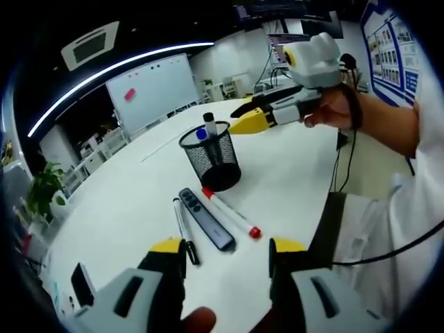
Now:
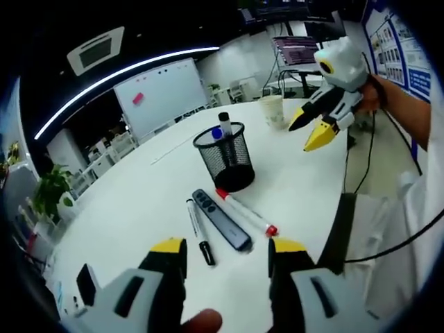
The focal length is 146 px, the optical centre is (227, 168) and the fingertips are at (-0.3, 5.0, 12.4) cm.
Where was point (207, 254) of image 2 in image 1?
[192, 253]
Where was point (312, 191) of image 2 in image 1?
[298, 191]
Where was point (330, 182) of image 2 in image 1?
[317, 182]
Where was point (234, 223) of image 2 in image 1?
[218, 223]
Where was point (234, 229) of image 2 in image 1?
[218, 229]
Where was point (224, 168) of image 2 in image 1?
[210, 167]
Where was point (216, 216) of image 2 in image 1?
[201, 215]
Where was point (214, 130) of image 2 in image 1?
[199, 130]
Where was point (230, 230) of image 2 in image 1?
[214, 230]
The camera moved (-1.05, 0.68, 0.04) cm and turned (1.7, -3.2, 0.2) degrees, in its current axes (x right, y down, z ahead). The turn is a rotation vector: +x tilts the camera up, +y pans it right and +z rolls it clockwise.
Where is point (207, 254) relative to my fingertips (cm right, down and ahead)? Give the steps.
Same point in image 1: (192, 253)
Lens distortion: too large to triangulate
Depth by eye ≈ 15.7 cm
Right of the camera ≈ -2.4 cm
Down from the camera ≈ 10.5 cm
Offset = (right, down, depth) - fingertips = (-2.4, 10.5, 15.7) - (-0.3, 5.0, 12.4) = (-2.1, 5.5, 3.3) cm
Is that point where the fingertips would close? no
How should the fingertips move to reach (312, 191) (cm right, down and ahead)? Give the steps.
Same point in image 1: (298, 191)
Lens distortion: too large to triangulate
Depth by eye ≈ 19.3 cm
Right of the camera ≈ 12.9 cm
Down from the camera ≈ 3.4 cm
Offset = (right, down, depth) - fingertips = (12.9, 3.4, 19.3) - (-0.3, 5.0, 12.4) = (13.2, -1.6, 6.9) cm
Is that point where the fingertips would close? no
